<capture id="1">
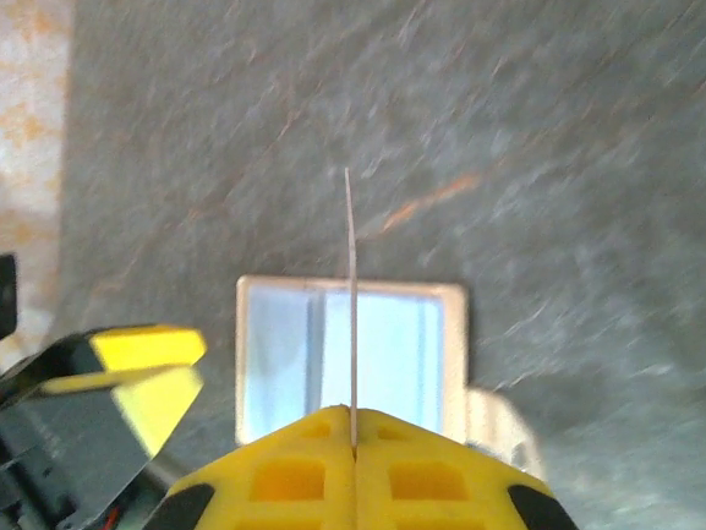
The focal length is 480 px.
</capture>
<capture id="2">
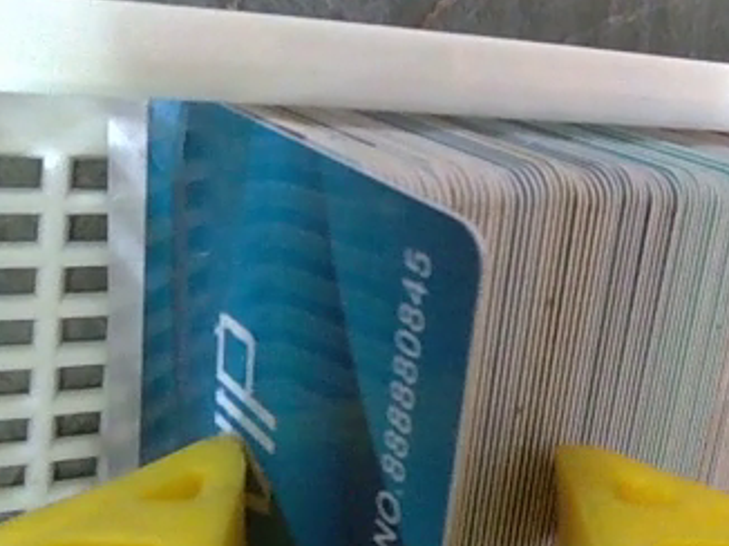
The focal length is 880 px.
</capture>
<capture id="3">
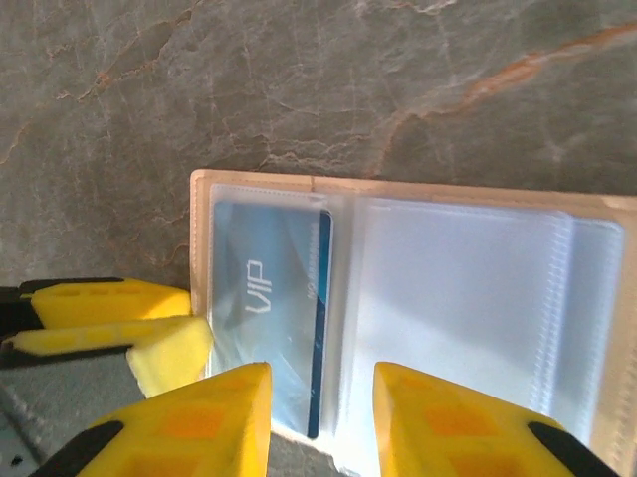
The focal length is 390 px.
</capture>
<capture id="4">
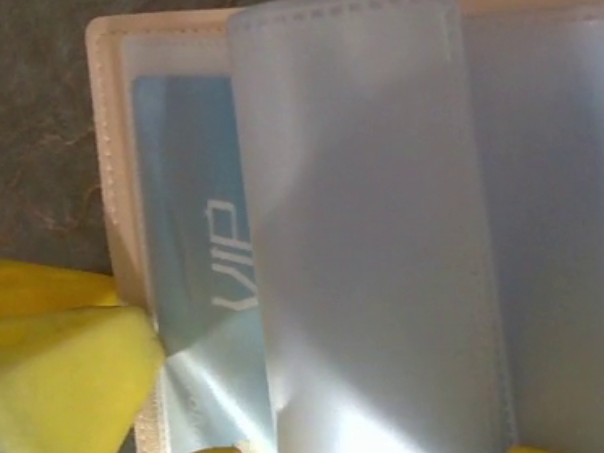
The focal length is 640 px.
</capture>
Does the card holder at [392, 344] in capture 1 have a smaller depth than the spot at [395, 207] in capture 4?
No.
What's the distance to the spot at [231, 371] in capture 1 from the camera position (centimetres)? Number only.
31.9
